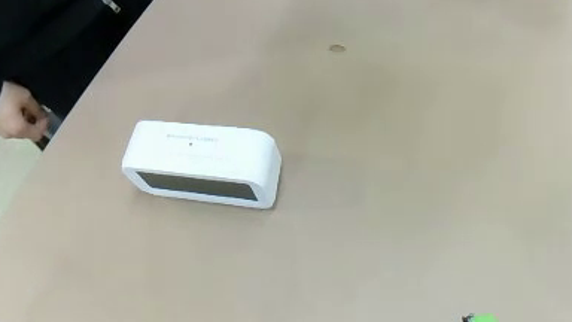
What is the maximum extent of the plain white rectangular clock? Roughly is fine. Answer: about 14 cm
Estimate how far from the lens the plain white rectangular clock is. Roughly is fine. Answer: about 45 cm
